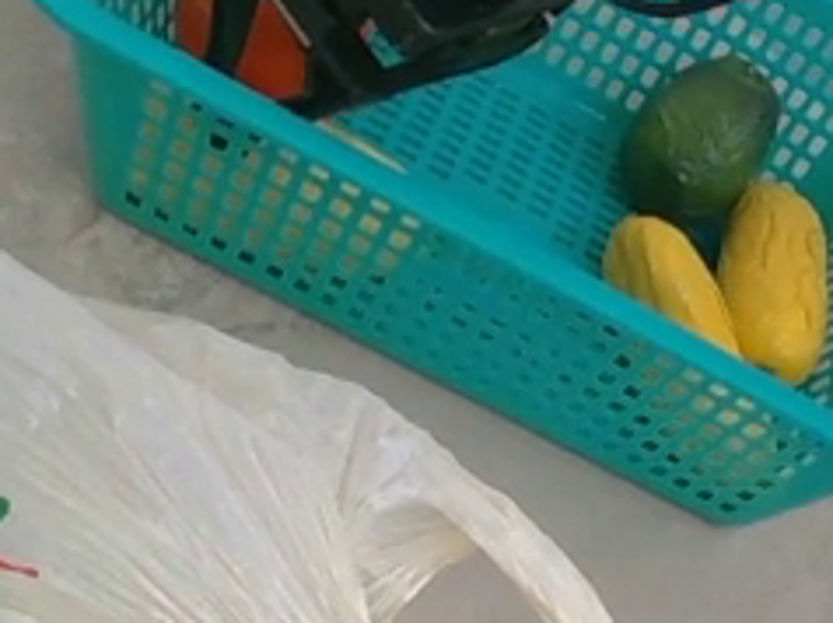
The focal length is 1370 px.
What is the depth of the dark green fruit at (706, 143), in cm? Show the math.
Actual span ≈ 5.7 cm
Endpoints: (641, 111), (757, 169)
Span in pixels = √((757 − 641)² + (169 − 111)²) = 130 px
Distance = focal length × actual span / span in pixels = 1370 × 5.7 / 130 = 60.1 cm
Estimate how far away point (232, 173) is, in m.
0.440
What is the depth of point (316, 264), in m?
0.470
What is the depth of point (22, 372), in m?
0.273
